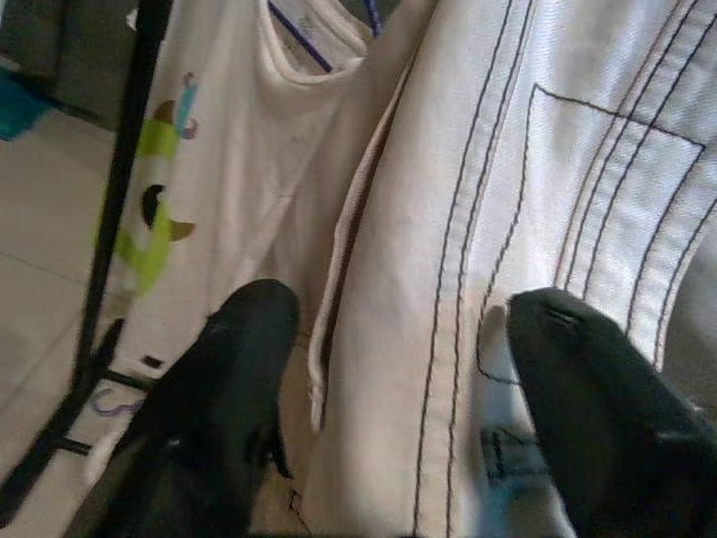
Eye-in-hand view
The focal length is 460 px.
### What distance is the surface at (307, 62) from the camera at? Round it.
37 centimetres

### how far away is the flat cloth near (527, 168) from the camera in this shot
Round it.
11 centimetres

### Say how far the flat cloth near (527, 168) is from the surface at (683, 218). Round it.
4 centimetres

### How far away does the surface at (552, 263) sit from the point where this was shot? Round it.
11 centimetres

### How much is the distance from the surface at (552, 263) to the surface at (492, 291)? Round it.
2 centimetres

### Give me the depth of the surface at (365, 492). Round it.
9 centimetres

